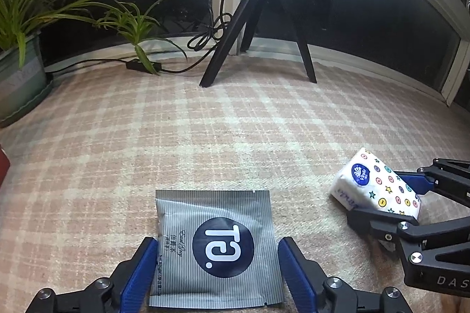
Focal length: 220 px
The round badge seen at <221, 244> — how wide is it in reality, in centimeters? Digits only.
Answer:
3.5
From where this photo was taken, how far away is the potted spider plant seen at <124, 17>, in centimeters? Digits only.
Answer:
21.8
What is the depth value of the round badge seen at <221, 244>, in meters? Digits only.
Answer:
0.117
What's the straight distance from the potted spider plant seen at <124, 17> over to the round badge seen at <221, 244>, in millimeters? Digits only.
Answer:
324
